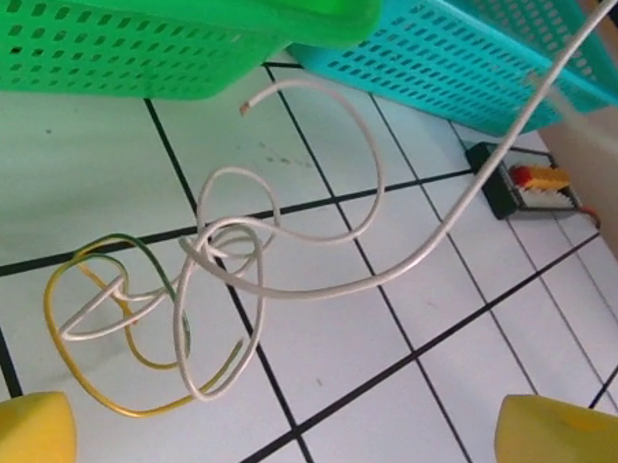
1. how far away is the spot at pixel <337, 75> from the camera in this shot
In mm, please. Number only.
374
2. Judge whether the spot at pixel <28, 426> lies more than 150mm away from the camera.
no
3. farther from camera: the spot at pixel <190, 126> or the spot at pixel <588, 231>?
spot at pixel <588, 231>
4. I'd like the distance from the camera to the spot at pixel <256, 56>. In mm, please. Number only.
244
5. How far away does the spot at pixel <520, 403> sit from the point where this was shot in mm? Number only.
89
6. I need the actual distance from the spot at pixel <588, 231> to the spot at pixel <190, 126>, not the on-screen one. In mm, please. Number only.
471
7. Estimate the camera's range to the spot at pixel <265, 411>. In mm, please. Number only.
229
